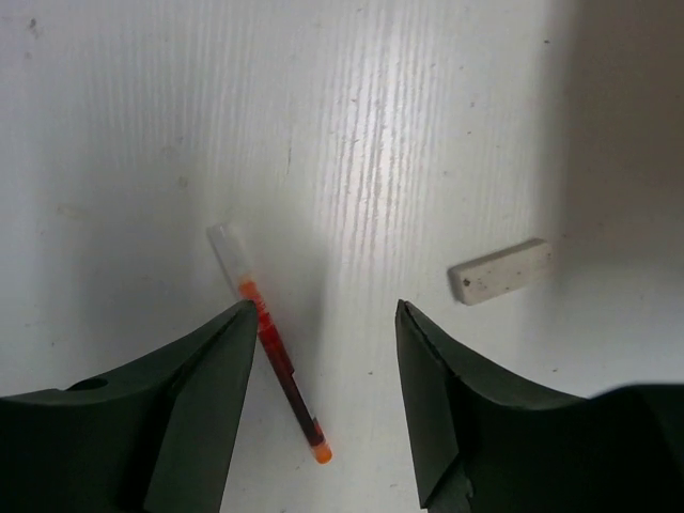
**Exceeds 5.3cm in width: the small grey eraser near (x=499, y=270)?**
no

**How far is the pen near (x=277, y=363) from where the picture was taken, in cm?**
about 21.7cm

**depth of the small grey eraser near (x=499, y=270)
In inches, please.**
about 8.7in

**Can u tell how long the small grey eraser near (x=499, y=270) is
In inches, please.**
about 2.3in

